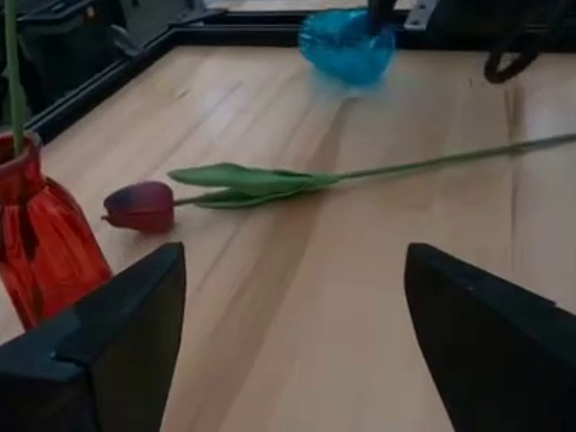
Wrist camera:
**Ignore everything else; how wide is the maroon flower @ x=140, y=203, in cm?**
4.2 centimetres

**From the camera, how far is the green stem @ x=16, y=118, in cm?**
22.9 centimetres

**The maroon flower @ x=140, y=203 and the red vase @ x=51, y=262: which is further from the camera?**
the maroon flower

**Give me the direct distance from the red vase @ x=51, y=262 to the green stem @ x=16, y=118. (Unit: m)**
0.071 metres

